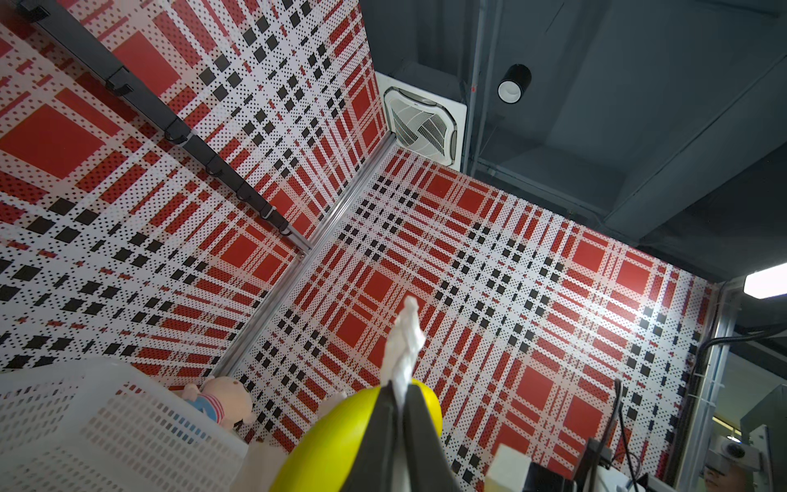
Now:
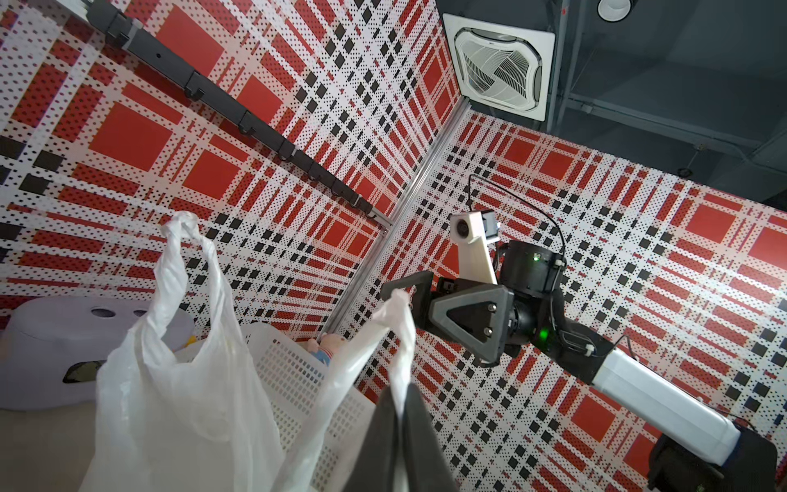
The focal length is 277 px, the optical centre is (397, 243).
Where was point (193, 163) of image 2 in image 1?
[20, 118]
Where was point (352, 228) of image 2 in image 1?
[262, 247]
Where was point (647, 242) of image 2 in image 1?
[545, 271]
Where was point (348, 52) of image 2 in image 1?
[271, 49]
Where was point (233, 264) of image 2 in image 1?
[74, 274]
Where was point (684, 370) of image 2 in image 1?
[581, 387]
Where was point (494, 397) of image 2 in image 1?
hidden
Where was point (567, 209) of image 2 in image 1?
[481, 240]
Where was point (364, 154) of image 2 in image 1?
[282, 164]
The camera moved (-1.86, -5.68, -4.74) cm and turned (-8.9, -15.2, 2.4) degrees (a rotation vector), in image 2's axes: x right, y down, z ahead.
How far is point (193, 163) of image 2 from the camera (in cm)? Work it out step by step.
Match in image 1: (20, 118)
Lens distortion: small, but non-square pixels can throw off triangulation
Estimated depth ≈ 46.5 cm
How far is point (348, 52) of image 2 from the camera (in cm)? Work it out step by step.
Match in image 1: (271, 49)
Lens distortion: small, but non-square pixels can throw off triangulation
Estimated depth ≈ 56.6 cm
